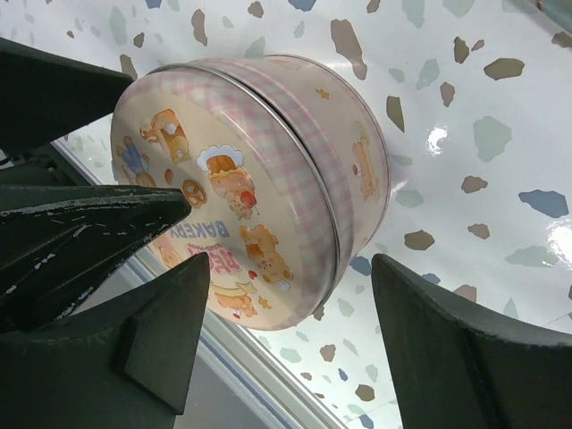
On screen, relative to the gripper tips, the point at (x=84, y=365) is lower.
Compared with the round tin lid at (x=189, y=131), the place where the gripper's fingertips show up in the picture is lower.
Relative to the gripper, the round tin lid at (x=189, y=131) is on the left.
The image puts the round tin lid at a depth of 5 in.
